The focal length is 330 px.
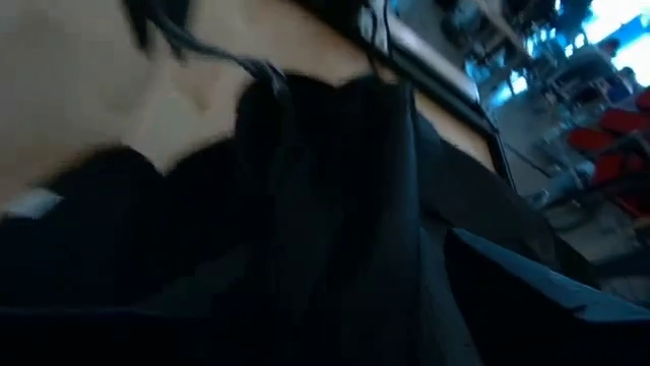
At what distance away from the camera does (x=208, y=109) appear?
0.27m

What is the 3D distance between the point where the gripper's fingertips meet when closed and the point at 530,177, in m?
3.88

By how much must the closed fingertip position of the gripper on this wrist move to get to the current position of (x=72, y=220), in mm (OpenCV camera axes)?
(-144, 0, 62)

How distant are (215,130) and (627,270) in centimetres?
290.2

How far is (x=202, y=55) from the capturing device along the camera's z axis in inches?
11.56

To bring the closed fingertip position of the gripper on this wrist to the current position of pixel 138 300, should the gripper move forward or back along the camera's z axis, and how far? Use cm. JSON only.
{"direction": "forward", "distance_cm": 6.4}

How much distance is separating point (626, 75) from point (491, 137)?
159.38 inches

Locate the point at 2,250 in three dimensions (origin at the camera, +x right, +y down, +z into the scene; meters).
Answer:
(-0.150, 0.030, 0.151)

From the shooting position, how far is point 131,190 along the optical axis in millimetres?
195

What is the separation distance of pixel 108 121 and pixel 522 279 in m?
0.25

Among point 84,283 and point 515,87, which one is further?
point 515,87

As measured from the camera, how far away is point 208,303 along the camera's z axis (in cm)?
6.2

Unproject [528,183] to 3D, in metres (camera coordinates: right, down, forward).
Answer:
(2.013, -0.019, 3.278)

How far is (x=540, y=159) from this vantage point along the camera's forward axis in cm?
384.5

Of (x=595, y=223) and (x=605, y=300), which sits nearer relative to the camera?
(x=605, y=300)

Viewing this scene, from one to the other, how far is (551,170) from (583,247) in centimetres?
167.0

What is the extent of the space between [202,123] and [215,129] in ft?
0.04

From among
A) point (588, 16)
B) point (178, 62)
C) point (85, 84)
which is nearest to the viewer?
point (85, 84)

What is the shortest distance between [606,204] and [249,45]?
9.647ft

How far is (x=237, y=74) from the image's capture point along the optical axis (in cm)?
30.9

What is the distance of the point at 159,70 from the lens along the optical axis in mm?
260

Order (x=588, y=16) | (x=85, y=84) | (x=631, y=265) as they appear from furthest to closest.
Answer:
1. (x=588, y=16)
2. (x=631, y=265)
3. (x=85, y=84)

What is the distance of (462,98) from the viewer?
1.990 feet

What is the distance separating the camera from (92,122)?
212mm

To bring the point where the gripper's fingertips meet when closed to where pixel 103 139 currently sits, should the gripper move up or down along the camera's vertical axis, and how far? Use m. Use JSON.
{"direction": "up", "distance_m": 0.048}

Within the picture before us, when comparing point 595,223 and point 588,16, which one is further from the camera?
point 588,16

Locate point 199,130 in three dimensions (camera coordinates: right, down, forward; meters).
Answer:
(-0.100, -0.043, 0.256)
